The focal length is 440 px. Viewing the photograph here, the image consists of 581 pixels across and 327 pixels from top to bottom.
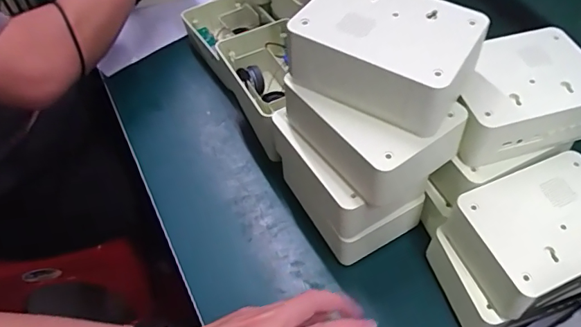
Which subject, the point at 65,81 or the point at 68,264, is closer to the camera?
the point at 65,81

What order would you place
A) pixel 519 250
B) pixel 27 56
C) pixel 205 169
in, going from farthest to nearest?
pixel 205 169 → pixel 27 56 → pixel 519 250

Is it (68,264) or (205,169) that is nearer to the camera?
(205,169)

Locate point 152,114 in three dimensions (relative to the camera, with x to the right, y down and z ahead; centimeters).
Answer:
(-18.2, -6.5, 61.2)

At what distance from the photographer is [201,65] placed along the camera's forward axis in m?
0.66

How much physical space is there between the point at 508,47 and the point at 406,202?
17.6 cm

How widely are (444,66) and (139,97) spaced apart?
450mm

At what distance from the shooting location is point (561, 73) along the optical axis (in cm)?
37.9

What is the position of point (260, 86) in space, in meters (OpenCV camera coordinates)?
(-0.035, -0.092, 0.534)

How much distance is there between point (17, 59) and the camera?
1.562 ft

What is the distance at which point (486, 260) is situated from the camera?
1.182 ft

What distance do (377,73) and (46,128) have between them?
0.54m

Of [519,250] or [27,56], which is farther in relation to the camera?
[27,56]

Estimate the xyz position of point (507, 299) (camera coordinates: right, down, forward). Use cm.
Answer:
(17.1, 10.8, 33.7)

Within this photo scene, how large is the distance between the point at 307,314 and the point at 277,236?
13.7cm

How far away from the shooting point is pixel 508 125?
0.36 meters

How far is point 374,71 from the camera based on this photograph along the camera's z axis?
337 millimetres

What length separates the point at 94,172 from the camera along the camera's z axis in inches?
28.32

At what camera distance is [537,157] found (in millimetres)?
398

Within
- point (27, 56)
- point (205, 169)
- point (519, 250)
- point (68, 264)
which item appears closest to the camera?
point (519, 250)

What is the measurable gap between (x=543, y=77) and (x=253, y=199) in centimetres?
32.7

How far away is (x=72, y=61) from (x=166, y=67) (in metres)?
0.17

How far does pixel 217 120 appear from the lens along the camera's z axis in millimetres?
598
